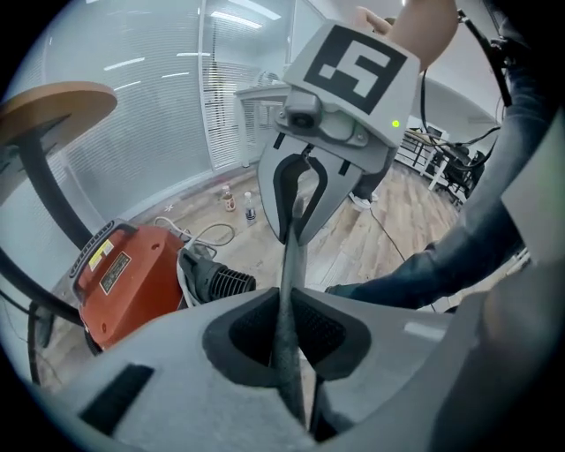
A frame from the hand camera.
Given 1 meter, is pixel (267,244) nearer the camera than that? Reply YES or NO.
YES
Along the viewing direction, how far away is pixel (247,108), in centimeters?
105.9 centimeters
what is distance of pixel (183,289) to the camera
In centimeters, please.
13.7 centimeters
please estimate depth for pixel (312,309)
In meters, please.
0.071 meters
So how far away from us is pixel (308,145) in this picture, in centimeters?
11.0 centimeters
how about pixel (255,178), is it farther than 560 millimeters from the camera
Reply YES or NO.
YES
